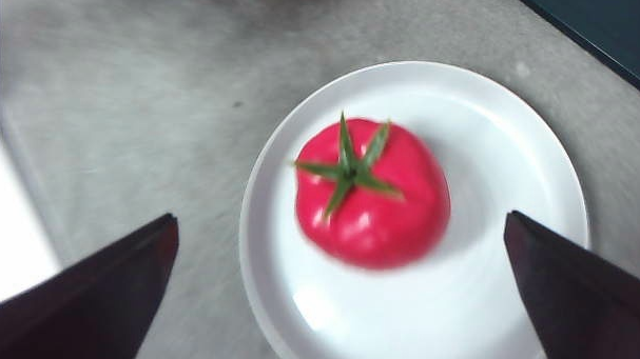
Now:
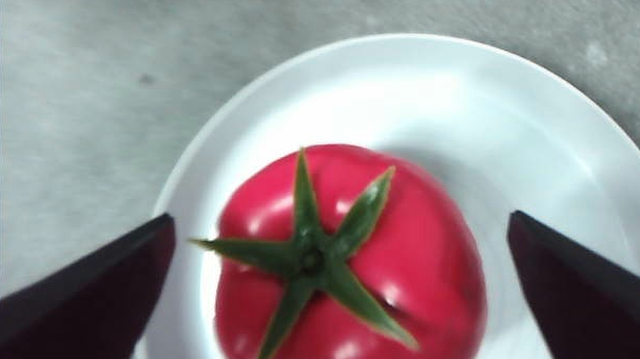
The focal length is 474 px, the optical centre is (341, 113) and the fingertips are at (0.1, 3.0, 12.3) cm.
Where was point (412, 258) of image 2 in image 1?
[404, 168]
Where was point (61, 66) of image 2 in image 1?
[181, 99]
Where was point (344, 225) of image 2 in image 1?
[366, 153]
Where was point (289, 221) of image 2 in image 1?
[337, 154]
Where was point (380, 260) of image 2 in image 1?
[387, 169]
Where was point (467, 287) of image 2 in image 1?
[432, 181]
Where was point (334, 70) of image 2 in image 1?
[358, 86]
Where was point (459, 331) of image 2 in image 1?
[430, 201]
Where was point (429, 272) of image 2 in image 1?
[411, 171]
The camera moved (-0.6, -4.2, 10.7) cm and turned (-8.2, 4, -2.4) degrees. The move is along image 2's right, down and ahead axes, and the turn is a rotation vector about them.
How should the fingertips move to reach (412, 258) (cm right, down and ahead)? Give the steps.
In image 1: (404, 168)
Lens distortion: small
With the camera's turn undone = (404, 168) rotated by (8.2, -4, 2.4) degrees = (369, 102)
Shift in y = 102 - 258 = -156 px
Pixels from centre = 102 - 113 = -11 px
Depth = (focal length * move down - pixels from centre * move ahead) / shift = (474 * (-4.2) - (-11) * 10.7) / (-156) = (-1990.8 - (-117.7)) / (-156) = -1873.1 / (-156) = 12.0 cm
Right of the camera = (x - centre x) * depth / focal length = (412 - 341) * 12.0 / 474 = 1.8 cm
Down from the camera = (y - centre y) * depth / focal length = (258 - 113) * 12.0 / 474 = 3.7 cm
Offset = (right, down, depth) - fingertips = (1.8, 3.7, 12.0) - (0.1, 3.0, 12.3) = (1.7, 0.7, -0.3) cm
Is that point where the fingertips would close? yes
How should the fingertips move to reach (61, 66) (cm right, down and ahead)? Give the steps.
In image 1: (181, 99)
Lens distortion: small
With the camera's turn undone = (181, 99) rotated by (8.2, -4, 2.4) degrees = (142, 21)
Shift in x = 142 - 61 = 81 px
Pixels from centre = 142 - 341 = -199 px
Depth = (focal length * move right - pixels from centre * move ahead) / shift = (474 * (-0.6) - (-199) * 10.7) / 81 = (-284.4 - (-2129.3)) / 81 = 1844.9 / 81 = 22.8 cm
Right of the camera: about -13.3 cm
Down from the camera: about -2.2 cm
Offset = (right, down, depth) - fingertips = (-13.3, -2.2, 22.8) - (0.1, 3.0, 12.3) = (-13.4, -5.2, 10.5) cm
Is that point where the fingertips would close? no
